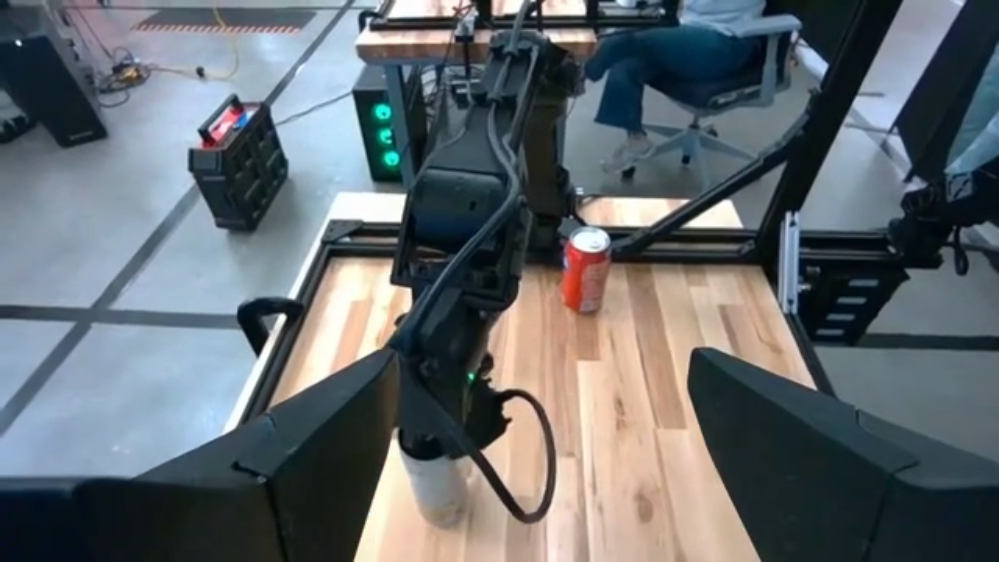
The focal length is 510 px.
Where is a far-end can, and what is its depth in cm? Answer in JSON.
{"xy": [587, 247], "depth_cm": 69.4}
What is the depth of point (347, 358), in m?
0.72
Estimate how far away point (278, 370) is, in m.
0.70
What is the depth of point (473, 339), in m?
0.32
